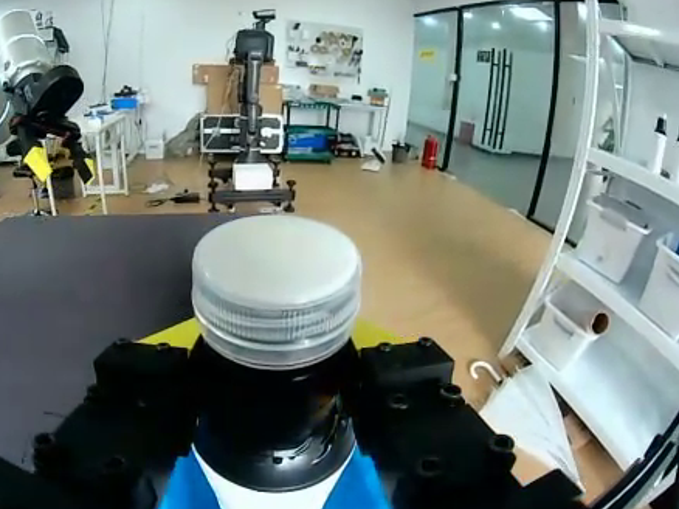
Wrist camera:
**Question:** Kindly provide the distance between point [284, 146] and point [484, 146]. Use metres. Return JSON.
**Answer:** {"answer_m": 2.47}

**Question:** Depth of the bottle cap at [275, 283] from the viewer? Use metres. Return JSON.
**Answer:** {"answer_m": 0.07}

**Question:** is point [200, 197] behind point [144, 56] depth-wise
Return JSON.
**Answer:** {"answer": false}

**Question:** Can you see whether point [484, 146] or point [489, 387] is farther from the camera? Return JSON.
**Answer:** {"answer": "point [484, 146]"}

